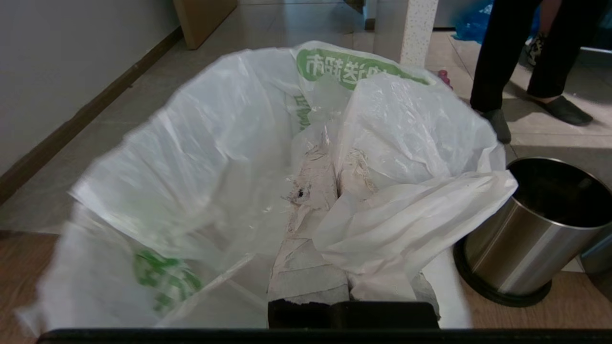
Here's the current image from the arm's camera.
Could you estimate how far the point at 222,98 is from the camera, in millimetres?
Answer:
219 millimetres.
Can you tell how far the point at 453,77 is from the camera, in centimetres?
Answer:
158.4 centimetres.
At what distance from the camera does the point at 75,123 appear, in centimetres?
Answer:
136.2 centimetres.
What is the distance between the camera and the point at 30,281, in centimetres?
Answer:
85.6 centimetres.
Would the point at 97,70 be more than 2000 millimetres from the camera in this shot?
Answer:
No.
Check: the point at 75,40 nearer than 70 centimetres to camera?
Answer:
No.
